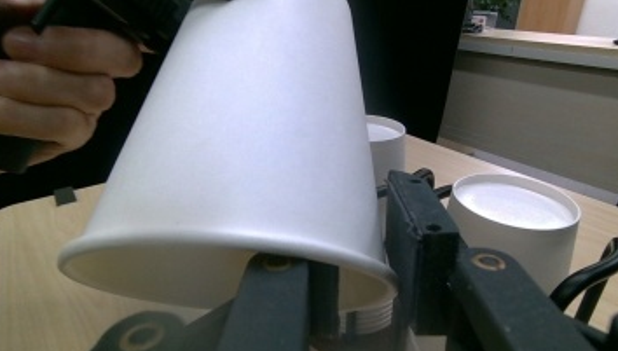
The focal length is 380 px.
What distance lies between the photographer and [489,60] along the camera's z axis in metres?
1.58

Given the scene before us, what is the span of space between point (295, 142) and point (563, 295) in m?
0.11

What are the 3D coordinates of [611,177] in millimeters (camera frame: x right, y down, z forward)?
(1118, 6, 1332)

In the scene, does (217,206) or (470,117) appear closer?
(217,206)

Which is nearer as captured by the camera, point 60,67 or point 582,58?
point 60,67

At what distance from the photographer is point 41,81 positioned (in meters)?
0.17

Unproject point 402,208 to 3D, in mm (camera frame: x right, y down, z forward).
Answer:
(21, 8, 86)

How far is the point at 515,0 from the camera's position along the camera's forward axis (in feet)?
5.77

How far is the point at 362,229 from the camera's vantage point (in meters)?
0.08

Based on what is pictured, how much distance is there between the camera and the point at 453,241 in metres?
0.07

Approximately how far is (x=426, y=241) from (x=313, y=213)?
23mm

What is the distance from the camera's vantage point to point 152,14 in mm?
175

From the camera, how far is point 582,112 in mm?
1369

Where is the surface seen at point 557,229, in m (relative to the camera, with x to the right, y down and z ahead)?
(0.099, 0.022, 0.145)

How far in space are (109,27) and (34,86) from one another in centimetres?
4.4

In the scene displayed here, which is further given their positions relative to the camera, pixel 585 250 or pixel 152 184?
pixel 585 250

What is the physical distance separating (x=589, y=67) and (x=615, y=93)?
0.13 meters

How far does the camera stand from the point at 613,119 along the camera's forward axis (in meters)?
1.30

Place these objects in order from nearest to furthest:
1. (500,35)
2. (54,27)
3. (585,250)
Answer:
1. (54,27)
2. (585,250)
3. (500,35)

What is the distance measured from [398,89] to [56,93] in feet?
4.01

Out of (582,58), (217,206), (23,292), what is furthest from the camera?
(582,58)

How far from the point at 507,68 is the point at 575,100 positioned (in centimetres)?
29.0

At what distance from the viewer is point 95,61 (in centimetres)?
17.9
